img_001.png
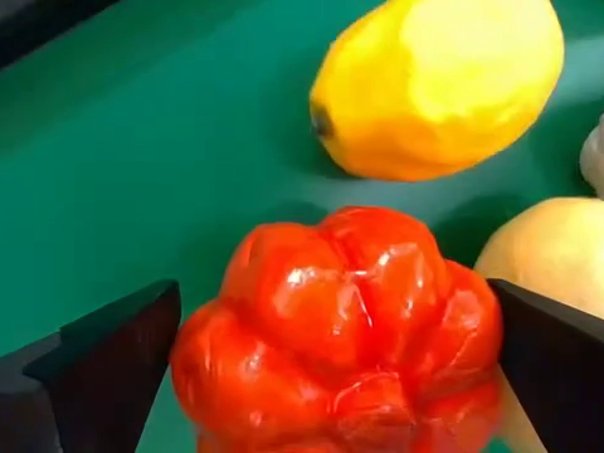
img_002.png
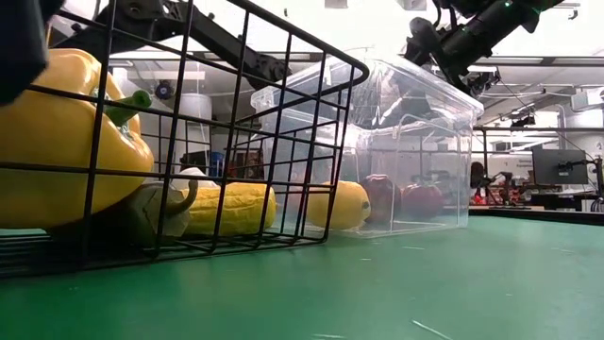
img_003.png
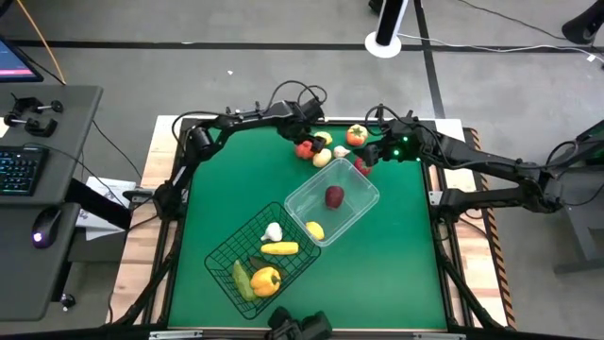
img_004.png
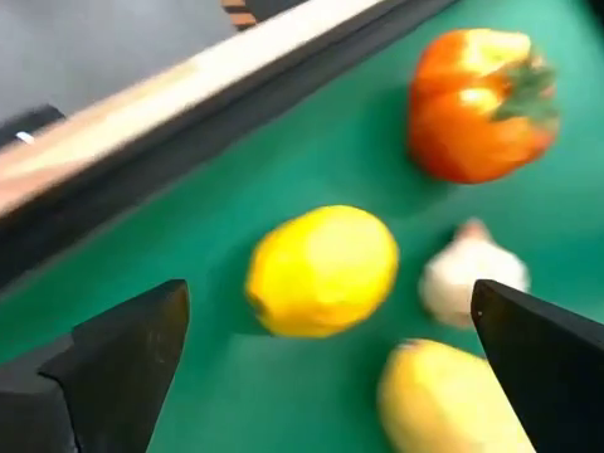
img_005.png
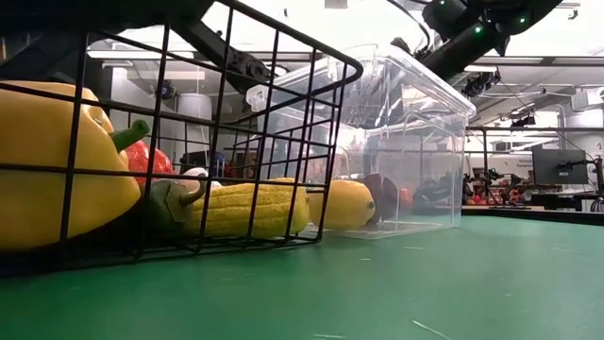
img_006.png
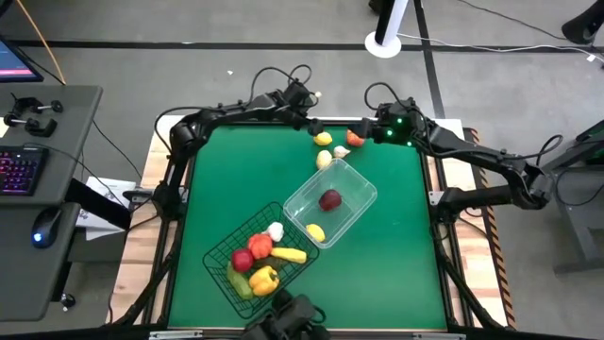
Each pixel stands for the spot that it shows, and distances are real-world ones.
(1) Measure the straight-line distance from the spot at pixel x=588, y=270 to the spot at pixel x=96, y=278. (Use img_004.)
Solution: Approx. 30.6 centimetres
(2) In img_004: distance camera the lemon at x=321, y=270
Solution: Approx. 14.4 centimetres
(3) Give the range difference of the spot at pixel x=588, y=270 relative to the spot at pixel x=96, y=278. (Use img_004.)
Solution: Approx. 12.8 centimetres
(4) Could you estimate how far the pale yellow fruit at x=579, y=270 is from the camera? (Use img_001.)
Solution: Approx. 9.3 centimetres
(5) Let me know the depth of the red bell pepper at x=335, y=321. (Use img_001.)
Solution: Approx. 6.7 centimetres
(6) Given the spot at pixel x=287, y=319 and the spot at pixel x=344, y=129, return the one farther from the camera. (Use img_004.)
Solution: The spot at pixel x=344, y=129
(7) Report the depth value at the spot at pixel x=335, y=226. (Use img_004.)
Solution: Approx. 15.2 centimetres
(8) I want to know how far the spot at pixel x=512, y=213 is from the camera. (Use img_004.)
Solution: Approx. 25.9 centimetres
